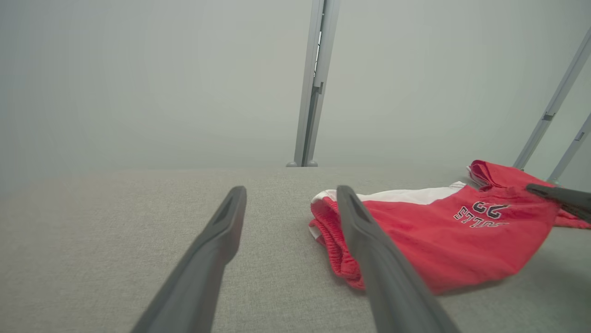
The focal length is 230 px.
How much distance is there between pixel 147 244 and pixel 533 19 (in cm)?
115.0

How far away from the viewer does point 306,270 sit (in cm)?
22.7

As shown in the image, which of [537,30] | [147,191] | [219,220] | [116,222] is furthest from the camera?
[537,30]

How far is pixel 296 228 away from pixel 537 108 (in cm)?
111.9

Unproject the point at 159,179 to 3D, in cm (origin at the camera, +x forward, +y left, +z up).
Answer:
(36.5, 21.6, -2.8)

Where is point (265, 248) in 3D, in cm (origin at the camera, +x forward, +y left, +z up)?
(24.9, 3.1, -9.4)

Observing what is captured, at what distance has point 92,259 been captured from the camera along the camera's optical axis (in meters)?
0.217

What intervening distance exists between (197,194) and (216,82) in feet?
1.270

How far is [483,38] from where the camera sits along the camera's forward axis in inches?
26.83

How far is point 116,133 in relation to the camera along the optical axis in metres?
0.609

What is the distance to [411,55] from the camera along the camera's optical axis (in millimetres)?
682

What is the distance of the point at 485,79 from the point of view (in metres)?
0.746

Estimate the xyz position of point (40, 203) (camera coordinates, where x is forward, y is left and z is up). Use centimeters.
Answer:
(29.0, 34.1, -5.5)

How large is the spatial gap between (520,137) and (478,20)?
53.6cm

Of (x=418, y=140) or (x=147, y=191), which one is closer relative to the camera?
(x=147, y=191)

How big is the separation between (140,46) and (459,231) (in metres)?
0.716

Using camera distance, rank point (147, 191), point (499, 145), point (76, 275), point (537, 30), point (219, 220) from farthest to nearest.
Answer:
point (499, 145) → point (537, 30) → point (147, 191) → point (76, 275) → point (219, 220)

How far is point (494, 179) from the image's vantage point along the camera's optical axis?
420 millimetres

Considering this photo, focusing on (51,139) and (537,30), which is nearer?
(51,139)

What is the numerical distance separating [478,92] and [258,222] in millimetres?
888

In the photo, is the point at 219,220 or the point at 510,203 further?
the point at 510,203

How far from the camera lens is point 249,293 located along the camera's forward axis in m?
0.201

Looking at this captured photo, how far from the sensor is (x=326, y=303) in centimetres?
20.1
